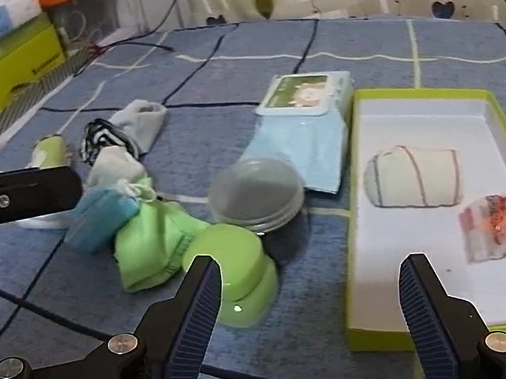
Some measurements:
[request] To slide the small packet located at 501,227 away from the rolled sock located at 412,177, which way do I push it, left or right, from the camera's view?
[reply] right
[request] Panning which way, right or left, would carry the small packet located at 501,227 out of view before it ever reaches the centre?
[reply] left
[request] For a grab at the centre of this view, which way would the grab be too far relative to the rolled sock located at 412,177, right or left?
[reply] left
